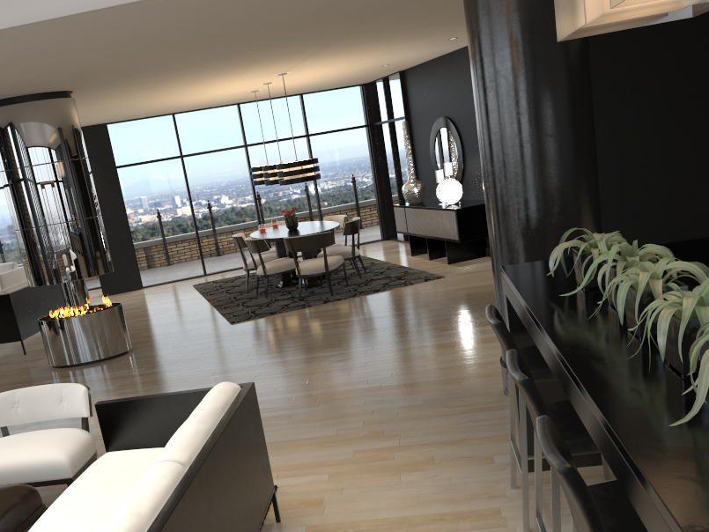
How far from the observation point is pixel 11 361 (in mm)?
8779

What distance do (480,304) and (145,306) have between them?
5.40 meters

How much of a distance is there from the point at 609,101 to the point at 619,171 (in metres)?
0.72

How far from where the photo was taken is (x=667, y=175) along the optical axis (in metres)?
8.51

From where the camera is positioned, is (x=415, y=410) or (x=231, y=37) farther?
(x=231, y=37)

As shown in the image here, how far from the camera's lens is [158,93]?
9.61 metres

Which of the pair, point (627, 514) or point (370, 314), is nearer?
point (627, 514)

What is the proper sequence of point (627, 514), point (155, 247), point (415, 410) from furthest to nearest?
point (155, 247), point (415, 410), point (627, 514)

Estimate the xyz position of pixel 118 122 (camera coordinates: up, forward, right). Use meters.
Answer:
(2.31, 12.77, -3.83)

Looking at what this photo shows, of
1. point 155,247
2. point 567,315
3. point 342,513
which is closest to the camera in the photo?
point 567,315

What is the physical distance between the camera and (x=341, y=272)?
11326 millimetres

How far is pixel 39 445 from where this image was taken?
164 inches

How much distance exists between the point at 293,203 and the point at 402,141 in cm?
222

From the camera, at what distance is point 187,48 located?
654 centimetres

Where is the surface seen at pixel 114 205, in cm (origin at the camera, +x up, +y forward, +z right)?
(99, 1278, -394)

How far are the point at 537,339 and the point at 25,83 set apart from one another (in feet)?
18.5

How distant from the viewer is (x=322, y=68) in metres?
10.0

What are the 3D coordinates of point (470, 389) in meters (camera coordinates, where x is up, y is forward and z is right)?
(-0.86, 5.41, 0.81)

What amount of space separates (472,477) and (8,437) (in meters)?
2.70

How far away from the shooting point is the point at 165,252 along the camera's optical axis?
13.2 m

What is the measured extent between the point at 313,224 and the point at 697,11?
811cm

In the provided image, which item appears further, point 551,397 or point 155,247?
point 155,247

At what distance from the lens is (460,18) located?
764 cm
